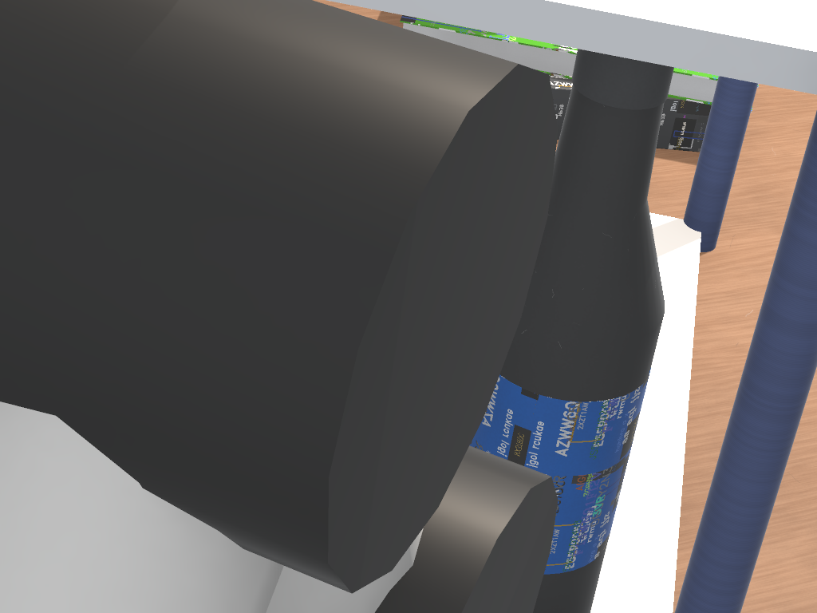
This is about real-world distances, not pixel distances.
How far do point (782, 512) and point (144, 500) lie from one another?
1.694 feet

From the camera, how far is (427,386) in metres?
0.29

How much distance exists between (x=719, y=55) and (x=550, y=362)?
0.458ft

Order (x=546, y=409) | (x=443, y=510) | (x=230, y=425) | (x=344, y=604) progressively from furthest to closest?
(x=546, y=409) > (x=443, y=510) > (x=344, y=604) > (x=230, y=425)

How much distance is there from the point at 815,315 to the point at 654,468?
0.26 m

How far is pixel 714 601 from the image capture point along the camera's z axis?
0.55m

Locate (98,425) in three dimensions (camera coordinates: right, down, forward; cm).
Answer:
(-4.7, 1.8, 27.2)

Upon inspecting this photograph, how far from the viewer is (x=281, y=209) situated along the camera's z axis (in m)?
0.25

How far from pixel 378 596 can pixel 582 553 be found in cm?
25.9

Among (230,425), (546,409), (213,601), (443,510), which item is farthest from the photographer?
(546,409)

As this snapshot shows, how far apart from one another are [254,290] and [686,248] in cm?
67.1

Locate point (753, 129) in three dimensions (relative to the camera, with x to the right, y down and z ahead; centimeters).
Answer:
(20.4, -10.4, 105.4)

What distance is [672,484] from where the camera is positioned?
73.9 centimetres

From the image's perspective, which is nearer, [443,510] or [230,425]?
[230,425]

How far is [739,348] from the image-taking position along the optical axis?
33.59 inches

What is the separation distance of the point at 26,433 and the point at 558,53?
2.466ft

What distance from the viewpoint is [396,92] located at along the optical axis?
261 millimetres

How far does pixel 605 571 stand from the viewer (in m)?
0.69

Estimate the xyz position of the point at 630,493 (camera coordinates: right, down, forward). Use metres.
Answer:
(0.091, 0.077, 0.730)

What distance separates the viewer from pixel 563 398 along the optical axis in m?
0.58

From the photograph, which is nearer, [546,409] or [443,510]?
[443,510]

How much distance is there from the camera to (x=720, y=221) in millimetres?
919

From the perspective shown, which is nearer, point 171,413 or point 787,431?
point 171,413
